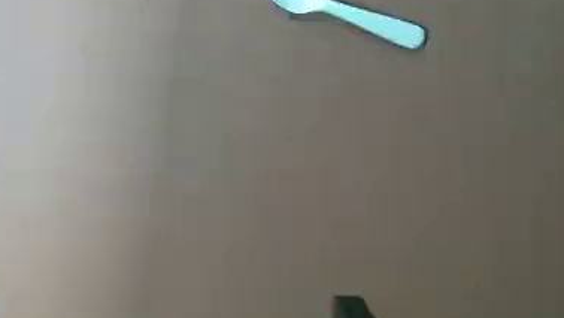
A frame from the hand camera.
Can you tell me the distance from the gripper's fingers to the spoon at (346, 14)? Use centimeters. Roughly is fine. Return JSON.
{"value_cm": 44}
